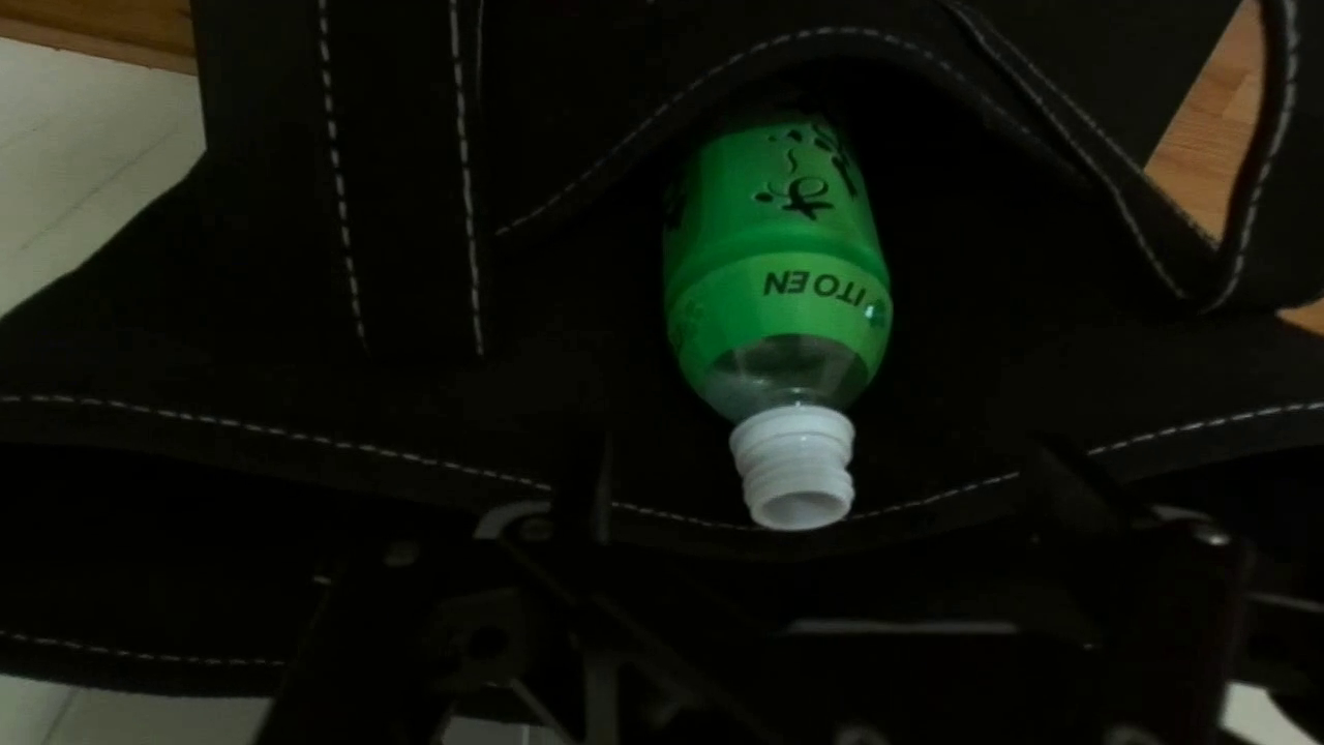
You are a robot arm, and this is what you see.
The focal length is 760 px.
1. Do you know how wide the ribbed white plastic cap is (m)? Leave out the unit.
0.027
2. How wide is the small round green plastic bottle, for grasping purposes (m)? Leave out the unit.
0.061
